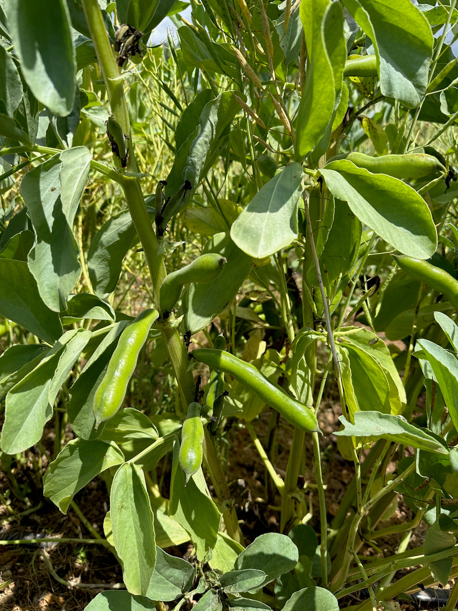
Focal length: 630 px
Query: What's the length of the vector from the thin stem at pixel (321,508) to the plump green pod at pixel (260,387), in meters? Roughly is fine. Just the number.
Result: 0.14
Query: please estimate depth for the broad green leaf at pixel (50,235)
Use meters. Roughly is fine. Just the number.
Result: 0.36
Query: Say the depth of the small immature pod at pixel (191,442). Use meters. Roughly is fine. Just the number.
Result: 0.40
